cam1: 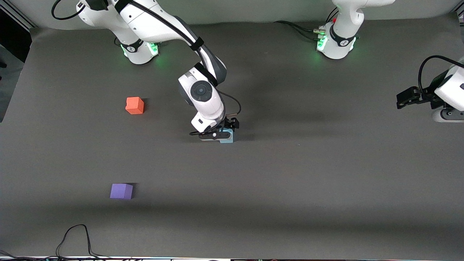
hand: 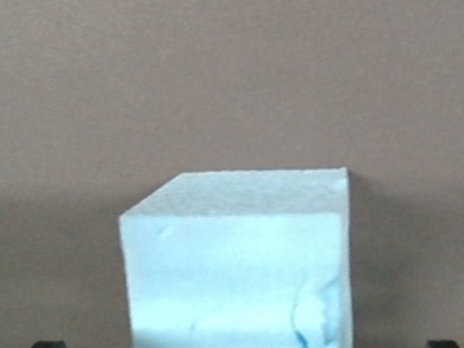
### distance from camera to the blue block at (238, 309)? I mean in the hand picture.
approximately 15.1 centimetres

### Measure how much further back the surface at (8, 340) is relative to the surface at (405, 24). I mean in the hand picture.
approximately 4.8 centimetres

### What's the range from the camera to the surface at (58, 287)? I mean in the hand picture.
approximately 23.4 centimetres

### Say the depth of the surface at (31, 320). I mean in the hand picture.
approximately 23.8 centimetres

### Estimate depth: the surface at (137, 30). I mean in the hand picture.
approximately 21.1 centimetres

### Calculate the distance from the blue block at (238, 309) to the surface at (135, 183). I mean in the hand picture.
approximately 8.4 centimetres

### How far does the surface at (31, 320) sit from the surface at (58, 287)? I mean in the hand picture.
approximately 1.8 centimetres

